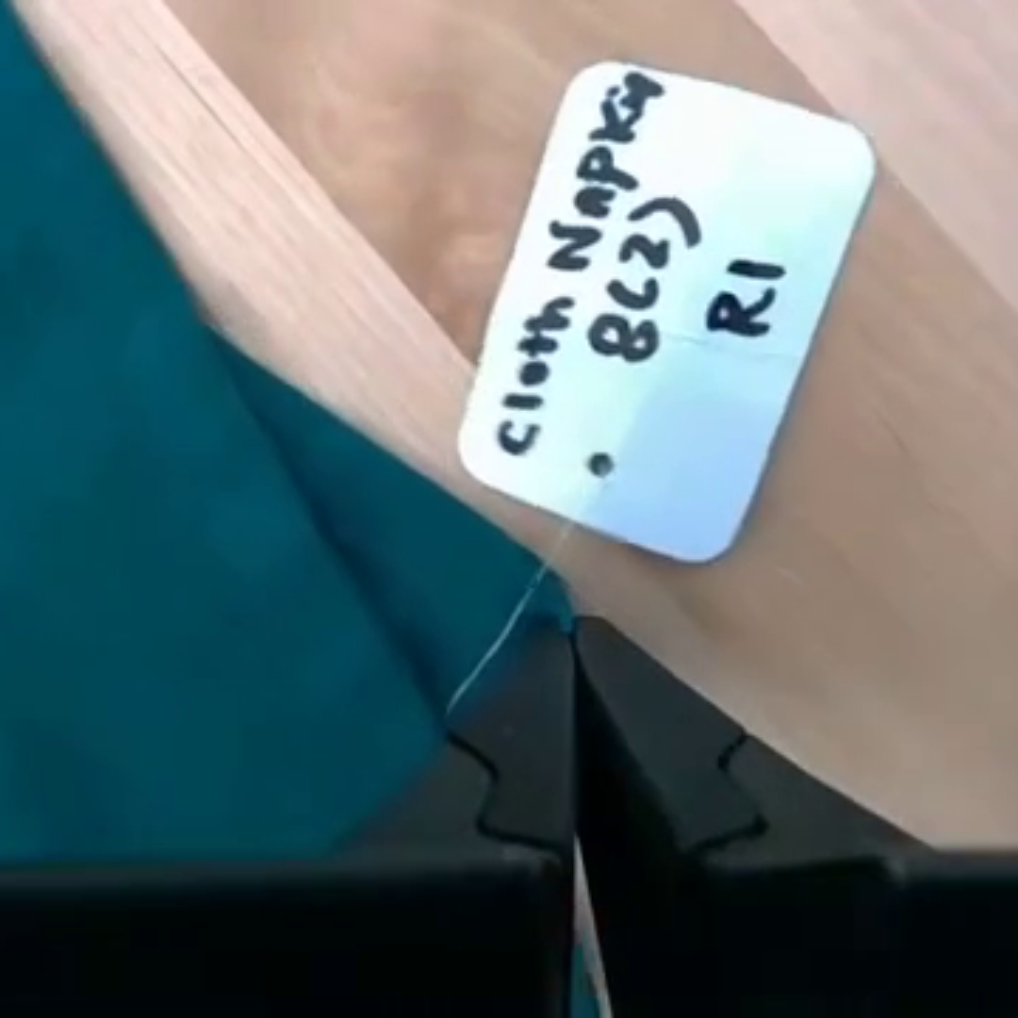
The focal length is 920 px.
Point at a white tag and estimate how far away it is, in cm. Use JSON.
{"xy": [674, 306], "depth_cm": 10.4}
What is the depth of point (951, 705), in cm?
10.2
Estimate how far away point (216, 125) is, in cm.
11.5
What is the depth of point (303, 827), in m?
0.12
